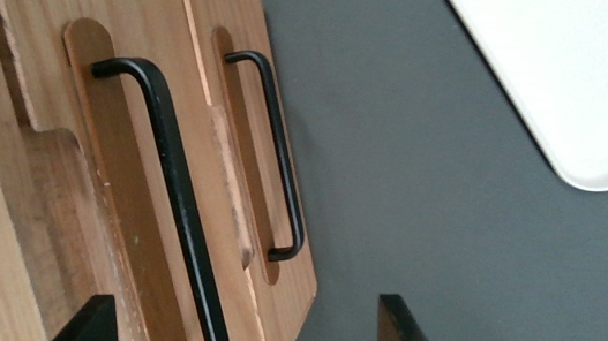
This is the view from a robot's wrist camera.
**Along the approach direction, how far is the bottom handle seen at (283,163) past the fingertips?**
0.200 meters

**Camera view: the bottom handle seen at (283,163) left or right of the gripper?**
right

